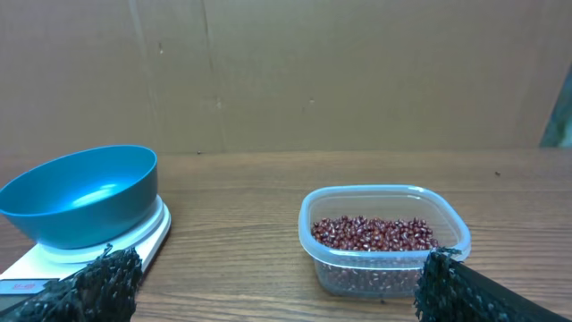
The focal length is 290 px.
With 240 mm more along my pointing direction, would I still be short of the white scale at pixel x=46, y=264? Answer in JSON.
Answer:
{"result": false}
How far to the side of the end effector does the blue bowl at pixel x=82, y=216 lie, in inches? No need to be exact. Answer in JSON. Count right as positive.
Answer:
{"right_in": -8}
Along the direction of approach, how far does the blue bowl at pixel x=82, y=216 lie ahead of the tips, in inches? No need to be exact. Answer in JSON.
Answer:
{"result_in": 7}
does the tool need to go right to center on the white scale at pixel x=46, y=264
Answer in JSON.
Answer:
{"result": false}
